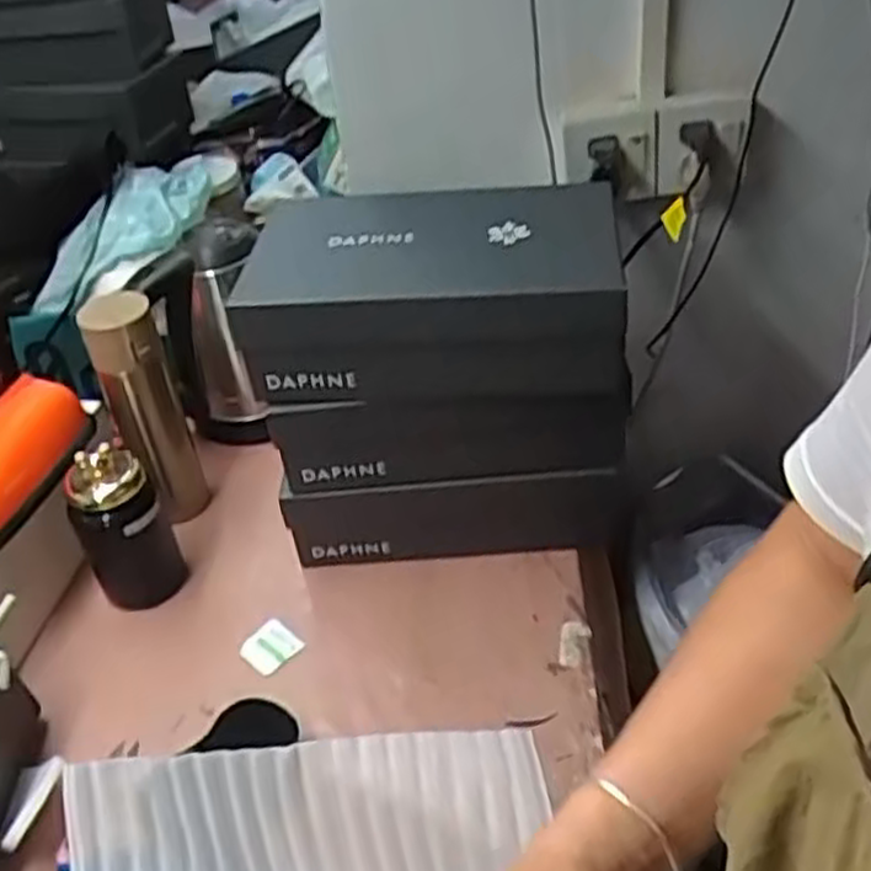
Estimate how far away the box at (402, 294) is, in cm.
78.1
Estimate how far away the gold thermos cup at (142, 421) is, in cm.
90.0
